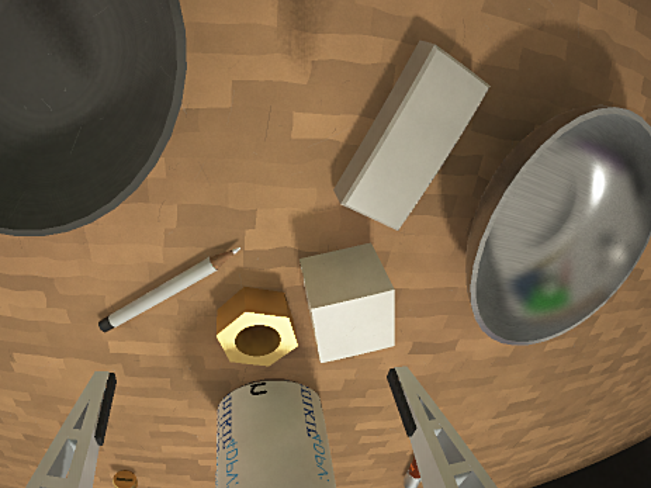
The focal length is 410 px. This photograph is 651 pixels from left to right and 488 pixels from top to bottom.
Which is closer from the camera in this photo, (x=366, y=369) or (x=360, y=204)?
(x=360, y=204)

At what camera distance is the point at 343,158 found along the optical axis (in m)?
0.187

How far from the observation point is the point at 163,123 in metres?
0.121

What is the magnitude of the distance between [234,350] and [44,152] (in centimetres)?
13.8

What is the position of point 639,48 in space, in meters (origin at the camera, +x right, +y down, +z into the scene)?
(0.198, -0.111, 0.184)

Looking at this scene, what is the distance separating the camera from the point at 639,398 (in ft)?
1.577

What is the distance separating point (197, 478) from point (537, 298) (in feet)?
1.065

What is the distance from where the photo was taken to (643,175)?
7.66 inches

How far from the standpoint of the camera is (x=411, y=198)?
18.5cm

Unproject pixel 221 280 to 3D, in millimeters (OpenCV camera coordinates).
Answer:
(-54, 19, 210)

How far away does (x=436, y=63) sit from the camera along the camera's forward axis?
6.04 inches

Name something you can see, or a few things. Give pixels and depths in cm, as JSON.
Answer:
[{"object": "block", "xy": [411, 137], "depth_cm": 16.9}, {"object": "can", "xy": [274, 477], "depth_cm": 19.9}, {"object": "nut", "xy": [260, 341], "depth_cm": 22.7}, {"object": "pen", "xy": [166, 290], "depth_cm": 19.8}, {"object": "bolt", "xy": [125, 483], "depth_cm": 30.0}, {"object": "bowl", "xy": [26, 61], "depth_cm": 12.5}]

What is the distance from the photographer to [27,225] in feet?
0.419

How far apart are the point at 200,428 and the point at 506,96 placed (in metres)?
0.297

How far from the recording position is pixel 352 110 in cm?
17.5

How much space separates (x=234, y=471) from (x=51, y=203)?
0.173 m

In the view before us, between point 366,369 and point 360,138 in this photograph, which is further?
point 366,369
